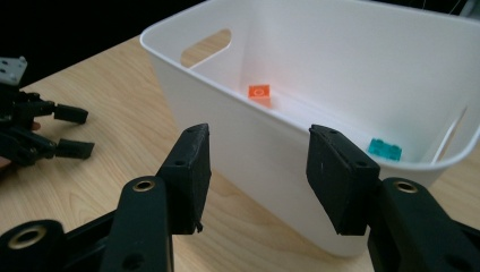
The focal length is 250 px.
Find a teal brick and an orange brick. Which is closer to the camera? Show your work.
Teal brick: pixel (385, 149), depth ≈ 27.2 cm
Orange brick: pixel (259, 91), depth ≈ 34.7 cm
Depths: 27.2 < 34.7
Closer to the camera: teal brick
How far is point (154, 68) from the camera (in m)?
0.223
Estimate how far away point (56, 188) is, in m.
0.300
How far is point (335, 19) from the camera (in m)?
0.261
